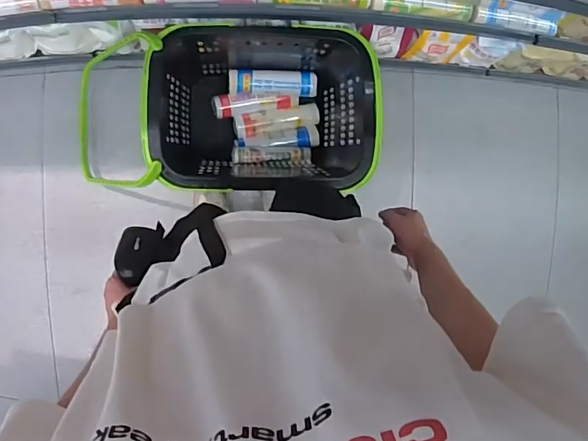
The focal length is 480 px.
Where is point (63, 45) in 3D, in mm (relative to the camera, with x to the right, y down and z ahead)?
(-646, -501, 1184)

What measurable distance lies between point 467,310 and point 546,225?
1343mm

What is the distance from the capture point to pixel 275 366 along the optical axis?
1.015 ft

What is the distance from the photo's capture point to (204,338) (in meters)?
0.363

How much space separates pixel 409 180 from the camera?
1.543m

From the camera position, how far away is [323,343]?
302 mm

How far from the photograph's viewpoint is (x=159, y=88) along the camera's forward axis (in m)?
1.029

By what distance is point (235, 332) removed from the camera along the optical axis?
360 millimetres

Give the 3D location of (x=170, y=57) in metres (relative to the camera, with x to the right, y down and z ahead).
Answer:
(-0.273, -0.368, 1.012)

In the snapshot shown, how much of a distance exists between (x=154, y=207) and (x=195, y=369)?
52.13 inches

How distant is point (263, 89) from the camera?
1334 millimetres

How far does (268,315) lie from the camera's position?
36.6cm

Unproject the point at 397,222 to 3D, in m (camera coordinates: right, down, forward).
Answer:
(0.155, 0.004, 0.702)

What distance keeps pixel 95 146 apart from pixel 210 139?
39.0 centimetres

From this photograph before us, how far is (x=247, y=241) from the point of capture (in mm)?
564
